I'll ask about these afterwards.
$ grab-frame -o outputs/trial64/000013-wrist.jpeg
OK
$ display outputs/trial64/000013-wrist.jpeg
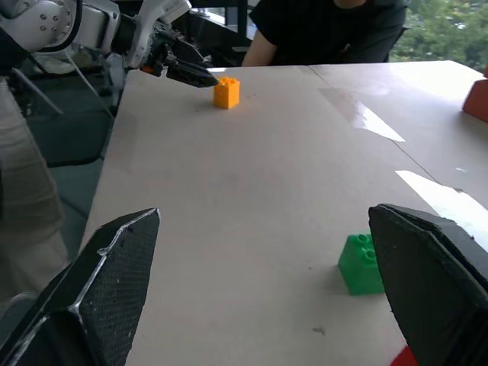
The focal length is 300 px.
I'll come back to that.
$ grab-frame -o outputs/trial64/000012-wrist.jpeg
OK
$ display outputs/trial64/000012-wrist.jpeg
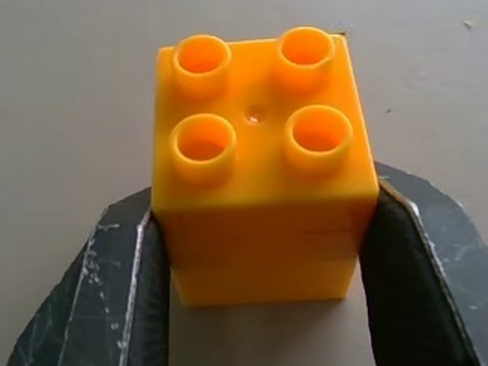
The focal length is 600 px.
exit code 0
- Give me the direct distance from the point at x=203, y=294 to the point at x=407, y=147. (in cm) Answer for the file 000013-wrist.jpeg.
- approximately 33.7cm
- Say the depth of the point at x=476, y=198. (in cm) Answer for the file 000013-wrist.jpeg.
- approximately 31.8cm
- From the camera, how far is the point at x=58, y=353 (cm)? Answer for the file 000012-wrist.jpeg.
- approximately 6.2cm
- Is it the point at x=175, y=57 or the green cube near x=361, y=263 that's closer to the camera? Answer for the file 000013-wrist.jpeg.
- the green cube near x=361, y=263
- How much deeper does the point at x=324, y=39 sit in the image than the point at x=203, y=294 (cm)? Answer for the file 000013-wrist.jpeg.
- approximately 60.4cm
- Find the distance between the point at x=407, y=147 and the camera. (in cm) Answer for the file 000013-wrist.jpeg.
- approximately 40.2cm
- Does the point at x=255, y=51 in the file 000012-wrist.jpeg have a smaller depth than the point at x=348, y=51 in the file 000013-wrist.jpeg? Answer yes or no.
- yes
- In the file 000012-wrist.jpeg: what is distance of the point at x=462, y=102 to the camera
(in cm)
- approximately 13.7cm
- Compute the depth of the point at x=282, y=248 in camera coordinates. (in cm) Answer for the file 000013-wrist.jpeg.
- approximately 26.0cm
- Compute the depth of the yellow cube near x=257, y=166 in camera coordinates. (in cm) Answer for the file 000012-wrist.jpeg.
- approximately 8.5cm
